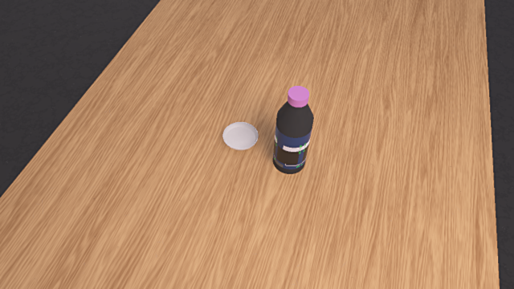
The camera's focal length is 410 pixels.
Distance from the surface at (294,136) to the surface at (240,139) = 15 centimeters
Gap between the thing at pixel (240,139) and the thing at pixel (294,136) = 4 centimeters
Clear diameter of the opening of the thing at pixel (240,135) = 6 centimeters
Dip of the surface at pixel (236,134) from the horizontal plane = 0 deg
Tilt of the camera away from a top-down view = 38 deg
